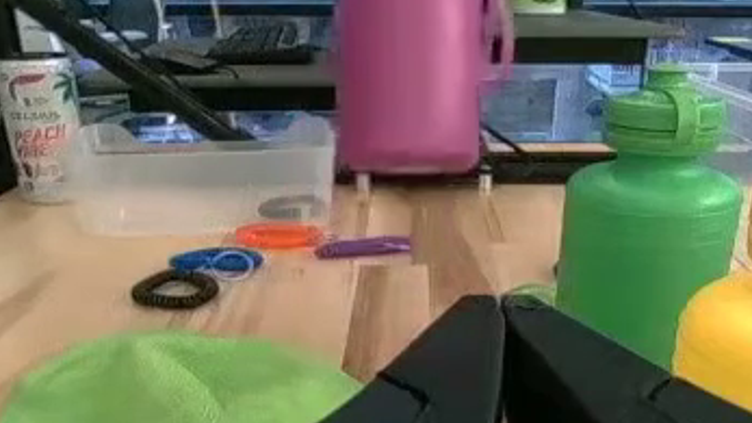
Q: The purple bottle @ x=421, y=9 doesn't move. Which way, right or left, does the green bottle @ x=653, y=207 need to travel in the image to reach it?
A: Left
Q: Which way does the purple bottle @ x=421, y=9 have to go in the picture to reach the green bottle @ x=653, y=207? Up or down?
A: Down
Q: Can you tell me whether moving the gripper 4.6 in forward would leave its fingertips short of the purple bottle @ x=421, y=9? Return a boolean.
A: True
